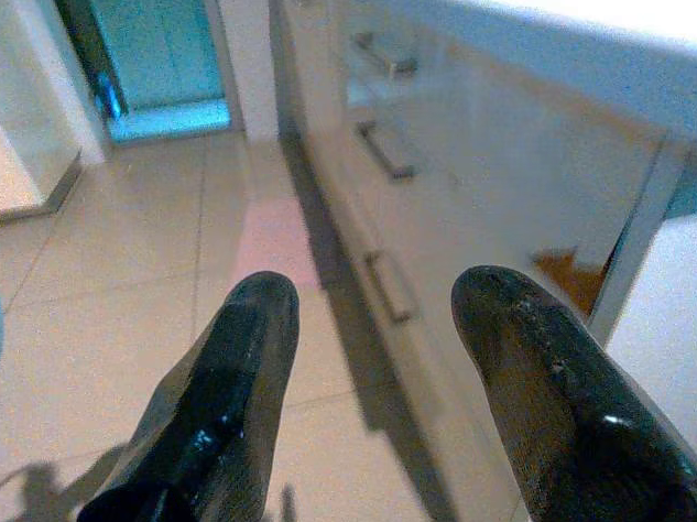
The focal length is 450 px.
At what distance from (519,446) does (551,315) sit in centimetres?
2.4

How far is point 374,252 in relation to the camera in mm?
890

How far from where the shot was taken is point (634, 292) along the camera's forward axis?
245 mm

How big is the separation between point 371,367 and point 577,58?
86.6 centimetres

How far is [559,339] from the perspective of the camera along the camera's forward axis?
0.069 m

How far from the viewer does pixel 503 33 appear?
295 millimetres

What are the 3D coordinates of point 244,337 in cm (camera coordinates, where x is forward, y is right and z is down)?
(7.1, -1.7, 1.2)

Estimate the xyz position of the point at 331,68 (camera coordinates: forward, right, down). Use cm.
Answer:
(90.3, -3.4, -39.3)

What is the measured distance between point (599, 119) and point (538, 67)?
0.059 metres

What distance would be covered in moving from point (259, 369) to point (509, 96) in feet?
0.990

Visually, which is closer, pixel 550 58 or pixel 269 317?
pixel 269 317

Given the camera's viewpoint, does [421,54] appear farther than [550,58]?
Yes

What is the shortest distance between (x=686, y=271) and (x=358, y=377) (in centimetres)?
82.5

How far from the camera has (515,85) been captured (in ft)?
0.970

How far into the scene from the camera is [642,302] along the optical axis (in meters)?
0.249

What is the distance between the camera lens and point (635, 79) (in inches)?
7.92

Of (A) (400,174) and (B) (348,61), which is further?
(B) (348,61)

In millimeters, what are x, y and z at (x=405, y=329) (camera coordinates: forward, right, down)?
(784, 100, 120)

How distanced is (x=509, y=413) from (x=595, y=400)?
0.075ft

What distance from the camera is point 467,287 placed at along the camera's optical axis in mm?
96

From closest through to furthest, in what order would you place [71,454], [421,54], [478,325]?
[478,325] → [421,54] → [71,454]

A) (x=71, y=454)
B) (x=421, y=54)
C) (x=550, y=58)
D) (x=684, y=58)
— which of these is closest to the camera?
(x=684, y=58)

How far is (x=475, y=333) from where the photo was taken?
0.095 m
